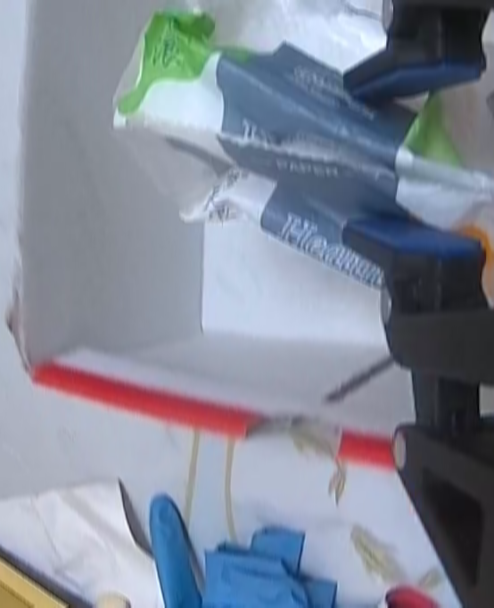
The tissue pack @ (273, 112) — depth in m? About 0.142 m
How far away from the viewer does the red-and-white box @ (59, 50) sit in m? About 0.227 m
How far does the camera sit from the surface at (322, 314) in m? About 0.289 m
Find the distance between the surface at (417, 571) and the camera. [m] About 0.281 m
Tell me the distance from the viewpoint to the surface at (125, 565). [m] About 0.367 m
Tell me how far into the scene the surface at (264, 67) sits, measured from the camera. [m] About 0.144 m
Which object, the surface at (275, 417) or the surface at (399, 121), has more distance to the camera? The surface at (275, 417)
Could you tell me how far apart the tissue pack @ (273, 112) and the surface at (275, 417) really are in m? About 0.090 m
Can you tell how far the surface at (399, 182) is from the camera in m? About 0.137 m
